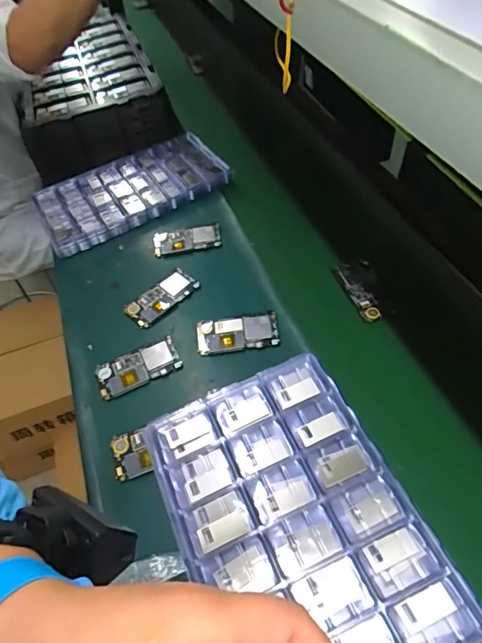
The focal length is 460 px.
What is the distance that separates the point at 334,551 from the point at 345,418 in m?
0.12

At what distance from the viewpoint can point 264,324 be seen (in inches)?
26.97

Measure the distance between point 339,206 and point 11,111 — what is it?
821mm

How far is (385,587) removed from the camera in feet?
1.24

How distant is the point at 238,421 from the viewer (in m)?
0.48

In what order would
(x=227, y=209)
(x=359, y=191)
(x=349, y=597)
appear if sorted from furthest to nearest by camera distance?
1. (x=359, y=191)
2. (x=227, y=209)
3. (x=349, y=597)

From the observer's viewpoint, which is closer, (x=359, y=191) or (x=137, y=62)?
(x=137, y=62)

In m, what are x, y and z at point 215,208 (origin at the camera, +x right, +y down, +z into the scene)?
(-0.044, -0.200, 0.821)

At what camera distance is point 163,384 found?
2.151ft

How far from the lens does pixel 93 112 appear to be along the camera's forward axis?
81.0 centimetres

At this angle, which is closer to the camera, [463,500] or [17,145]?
[463,500]

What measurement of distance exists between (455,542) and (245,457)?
351 millimetres

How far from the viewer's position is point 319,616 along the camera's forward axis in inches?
14.75

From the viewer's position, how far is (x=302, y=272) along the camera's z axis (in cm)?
135.8

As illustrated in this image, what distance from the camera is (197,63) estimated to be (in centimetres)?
101.3

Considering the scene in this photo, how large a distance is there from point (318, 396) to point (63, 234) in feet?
1.76

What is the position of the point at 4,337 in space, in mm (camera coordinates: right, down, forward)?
(-544, 36, 1061)

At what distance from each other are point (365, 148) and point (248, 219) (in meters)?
0.38

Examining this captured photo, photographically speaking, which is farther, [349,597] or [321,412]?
[321,412]

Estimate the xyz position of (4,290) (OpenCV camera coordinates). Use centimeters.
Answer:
(-76.7, -9.9, 149.7)

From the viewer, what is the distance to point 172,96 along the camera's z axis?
3.570 feet

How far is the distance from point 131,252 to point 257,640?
0.71 m

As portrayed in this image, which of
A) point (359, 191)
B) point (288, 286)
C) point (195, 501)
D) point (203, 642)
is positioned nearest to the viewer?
point (203, 642)
